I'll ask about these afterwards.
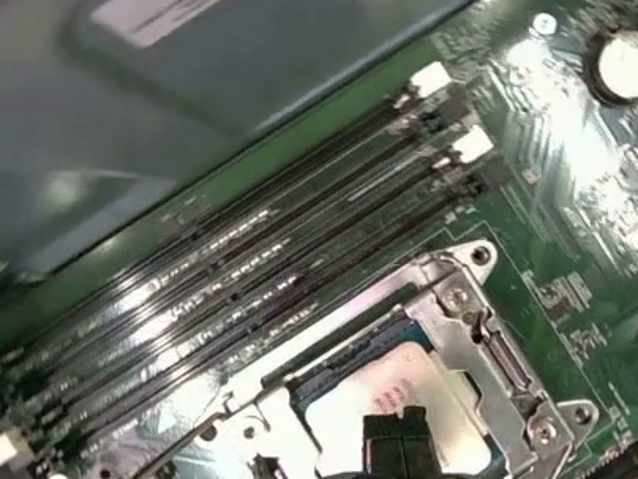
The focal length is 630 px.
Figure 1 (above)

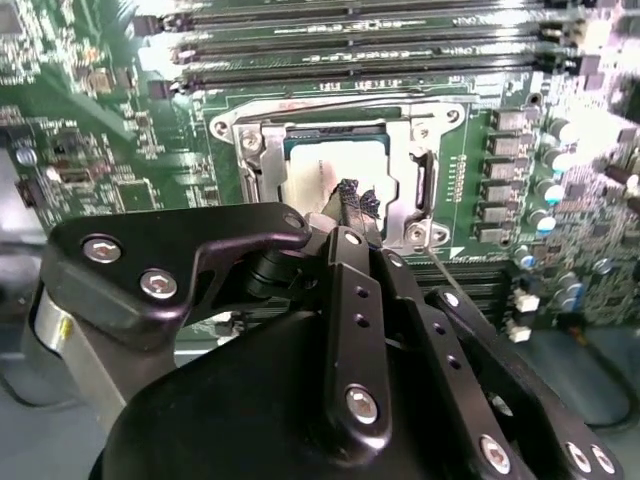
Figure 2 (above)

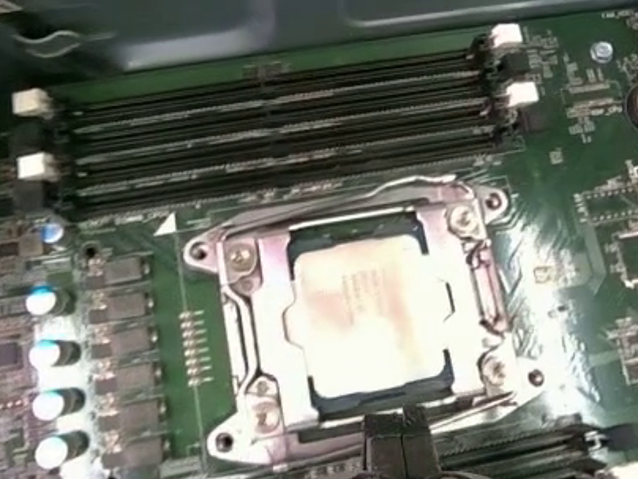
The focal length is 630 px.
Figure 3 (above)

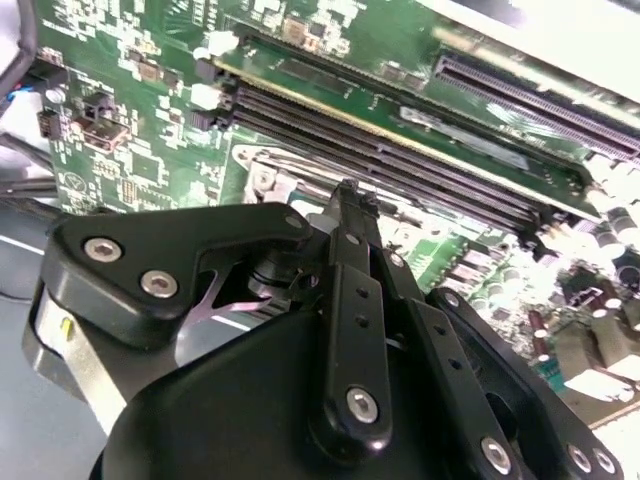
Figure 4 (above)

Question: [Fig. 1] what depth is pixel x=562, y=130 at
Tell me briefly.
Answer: By my estimate, pixel x=562, y=130 is 7.0 in from the camera.

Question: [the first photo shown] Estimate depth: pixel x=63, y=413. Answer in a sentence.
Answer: From where the picture was taken, pixel x=63, y=413 is about 7.3 in away.

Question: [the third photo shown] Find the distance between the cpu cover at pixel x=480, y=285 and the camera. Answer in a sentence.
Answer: The cpu cover at pixel x=480, y=285 sits 7.5 in from the camera.

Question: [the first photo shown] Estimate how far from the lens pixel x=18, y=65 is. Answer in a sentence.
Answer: The estimated depth of pixel x=18, y=65 from the camera is 2.7 in.

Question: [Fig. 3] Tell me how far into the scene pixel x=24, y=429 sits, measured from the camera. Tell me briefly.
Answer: Pixel x=24, y=429 sits 7.3 in from the camera.

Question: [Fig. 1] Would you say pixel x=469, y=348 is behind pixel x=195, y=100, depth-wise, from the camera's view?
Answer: yes

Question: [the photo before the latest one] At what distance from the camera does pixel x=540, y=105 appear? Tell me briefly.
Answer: The camera is separated from pixel x=540, y=105 by 8.1 in.

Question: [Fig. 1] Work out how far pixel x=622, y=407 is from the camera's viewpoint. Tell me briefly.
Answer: The distance between the lens and pixel x=622, y=407 is 7.2 in.

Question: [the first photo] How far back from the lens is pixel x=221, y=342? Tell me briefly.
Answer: Pixel x=221, y=342 is at a depth of 7.3 in.

